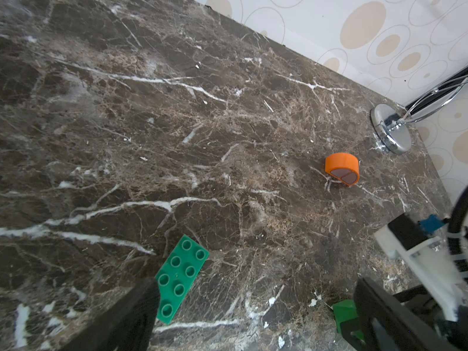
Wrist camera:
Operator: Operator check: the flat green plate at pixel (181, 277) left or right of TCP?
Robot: left
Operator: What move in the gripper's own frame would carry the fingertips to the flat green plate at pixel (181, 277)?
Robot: 6.7 centimeters to the left, 6.9 centimeters down and 6.0 centimeters forward
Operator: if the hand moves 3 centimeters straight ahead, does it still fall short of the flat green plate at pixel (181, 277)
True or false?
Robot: true
